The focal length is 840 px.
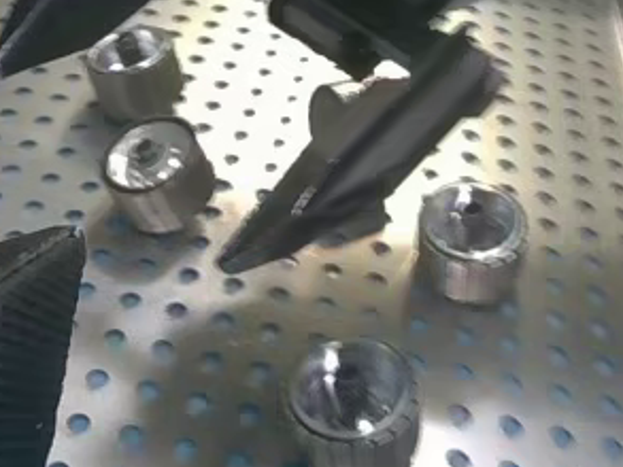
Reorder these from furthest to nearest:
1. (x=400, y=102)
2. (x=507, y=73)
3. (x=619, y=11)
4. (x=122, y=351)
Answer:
(x=619, y=11) > (x=507, y=73) > (x=122, y=351) > (x=400, y=102)

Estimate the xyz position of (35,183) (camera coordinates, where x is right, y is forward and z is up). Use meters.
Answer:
(-0.098, 0.293, 0.018)

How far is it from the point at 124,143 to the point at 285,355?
0.091m

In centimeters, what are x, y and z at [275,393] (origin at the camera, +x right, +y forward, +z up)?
(-1.0, 24.6, -4.7)

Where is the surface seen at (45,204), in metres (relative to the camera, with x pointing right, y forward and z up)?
(-0.092, 0.287, 0.010)

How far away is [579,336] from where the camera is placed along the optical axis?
0.275 meters

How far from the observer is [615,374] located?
266mm

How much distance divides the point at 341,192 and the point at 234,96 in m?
0.183

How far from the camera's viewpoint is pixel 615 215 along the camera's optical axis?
0.321 meters

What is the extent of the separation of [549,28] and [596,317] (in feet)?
0.614

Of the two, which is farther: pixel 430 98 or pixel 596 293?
pixel 596 293

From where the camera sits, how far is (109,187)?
0.269 meters

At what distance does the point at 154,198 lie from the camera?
26.9 cm

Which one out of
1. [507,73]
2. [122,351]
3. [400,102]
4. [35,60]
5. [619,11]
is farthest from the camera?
[619,11]

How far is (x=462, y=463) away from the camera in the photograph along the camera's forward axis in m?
0.240

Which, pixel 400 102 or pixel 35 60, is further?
pixel 35 60

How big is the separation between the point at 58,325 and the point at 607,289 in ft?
0.779

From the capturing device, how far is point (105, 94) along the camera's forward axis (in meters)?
0.312

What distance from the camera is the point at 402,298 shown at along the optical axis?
10.94 inches

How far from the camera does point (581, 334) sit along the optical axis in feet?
0.906

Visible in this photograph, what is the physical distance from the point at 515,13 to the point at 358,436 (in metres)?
0.278

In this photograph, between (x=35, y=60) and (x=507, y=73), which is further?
(x=507, y=73)

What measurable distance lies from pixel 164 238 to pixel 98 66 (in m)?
0.076
